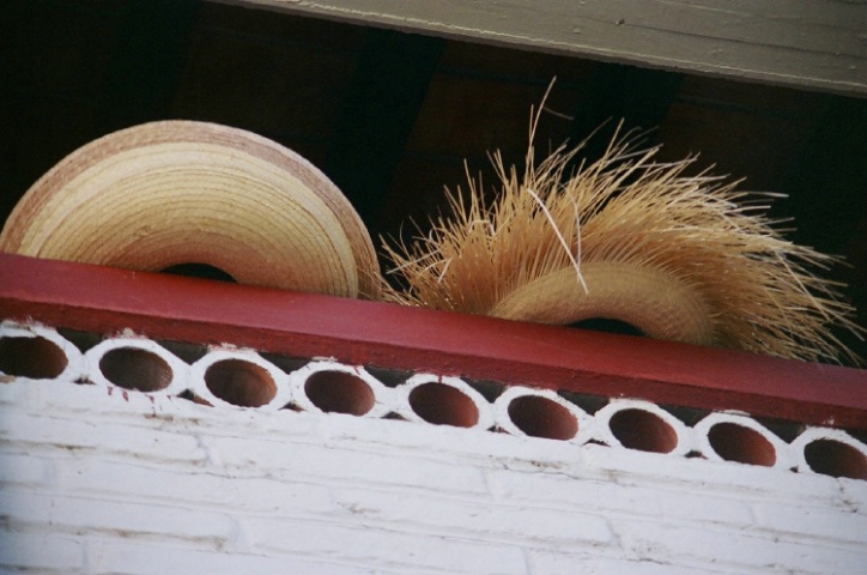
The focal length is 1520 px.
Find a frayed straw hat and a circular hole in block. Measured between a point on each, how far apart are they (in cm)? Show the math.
Frayed straw hat: at (625, 256), depth ≈ 139.2 cm
Circular hole in block: at (643, 431), depth ≈ 138.1 cm
Gap in the image plane ≈ 16.0 cm
Depth gap = 139.2 − 138.1 = 1.1 cm
Distance = √(gap in the image plane² + depth gap²) = √(16.0² + 1.1²) = 16.0 cm
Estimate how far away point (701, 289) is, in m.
1.427
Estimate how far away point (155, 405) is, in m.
1.254
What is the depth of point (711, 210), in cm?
139.8
